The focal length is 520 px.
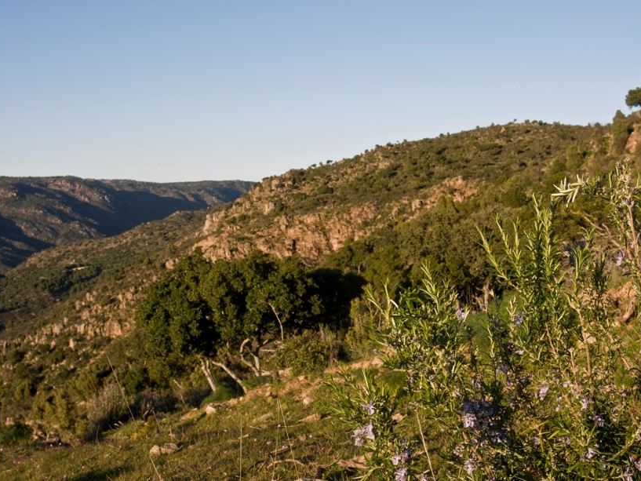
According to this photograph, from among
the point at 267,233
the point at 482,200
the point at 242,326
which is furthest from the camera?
the point at 267,233

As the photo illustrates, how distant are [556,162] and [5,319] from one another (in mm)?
76281

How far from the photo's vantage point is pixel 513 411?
2700 millimetres

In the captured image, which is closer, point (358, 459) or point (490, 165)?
point (358, 459)

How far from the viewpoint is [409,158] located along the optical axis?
70.8 meters

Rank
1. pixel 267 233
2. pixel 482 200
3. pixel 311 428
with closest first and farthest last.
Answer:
pixel 311 428
pixel 482 200
pixel 267 233

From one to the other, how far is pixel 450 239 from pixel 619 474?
25.4 metres

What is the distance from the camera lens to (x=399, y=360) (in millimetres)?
2683

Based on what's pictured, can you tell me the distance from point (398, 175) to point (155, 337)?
50.3 meters

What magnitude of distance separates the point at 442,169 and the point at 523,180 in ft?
67.2

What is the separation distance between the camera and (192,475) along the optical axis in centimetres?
686

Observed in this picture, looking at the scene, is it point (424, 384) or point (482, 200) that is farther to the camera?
point (482, 200)

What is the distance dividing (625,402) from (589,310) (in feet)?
1.58

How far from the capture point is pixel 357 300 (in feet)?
73.0

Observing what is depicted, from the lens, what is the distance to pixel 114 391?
17.2 metres

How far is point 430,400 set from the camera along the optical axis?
8.43ft

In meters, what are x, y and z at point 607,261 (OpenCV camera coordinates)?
(1.81, 0.13, 3.32)

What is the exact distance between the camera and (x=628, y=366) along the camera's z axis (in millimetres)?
2763

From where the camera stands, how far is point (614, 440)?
8.83ft

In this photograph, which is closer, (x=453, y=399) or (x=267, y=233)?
(x=453, y=399)

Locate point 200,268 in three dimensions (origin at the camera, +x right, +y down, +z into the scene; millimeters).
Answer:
(-5030, 1182, 21919)

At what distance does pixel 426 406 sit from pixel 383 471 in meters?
0.44

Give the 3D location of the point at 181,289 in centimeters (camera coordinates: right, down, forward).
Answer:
(-549, 195, 2067)
